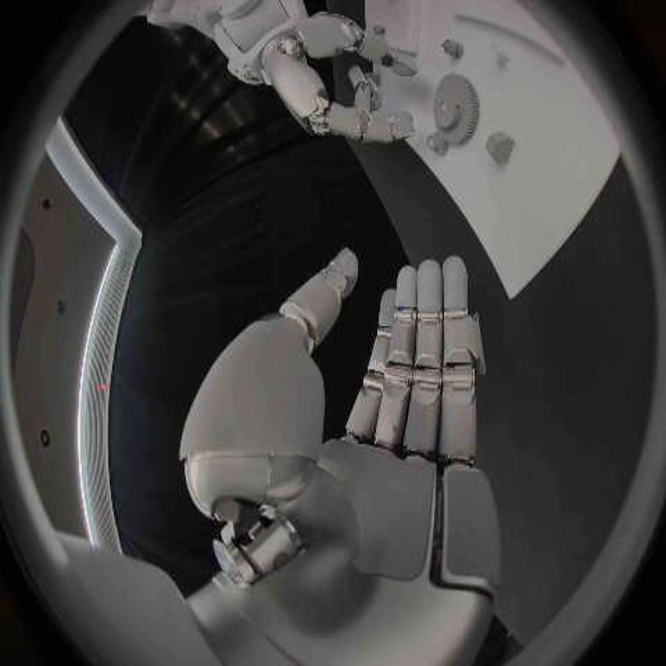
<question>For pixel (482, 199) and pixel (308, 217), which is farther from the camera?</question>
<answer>Checking pixel (482, 199) against pixel (308, 217), the farther from the camera turns out to be pixel (308, 217).</answer>
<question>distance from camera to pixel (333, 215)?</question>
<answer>The distance between the lens and pixel (333, 215) is 885 mm.</answer>
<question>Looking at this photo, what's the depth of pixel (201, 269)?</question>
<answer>The camera is separated from pixel (201, 269) by 827 mm.</answer>
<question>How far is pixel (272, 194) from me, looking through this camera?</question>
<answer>From where the picture was taken, pixel (272, 194) is about 984 mm away.</answer>
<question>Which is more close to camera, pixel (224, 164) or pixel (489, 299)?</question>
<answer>Of pixel (224, 164) and pixel (489, 299), nearest the camera position is pixel (489, 299).</answer>
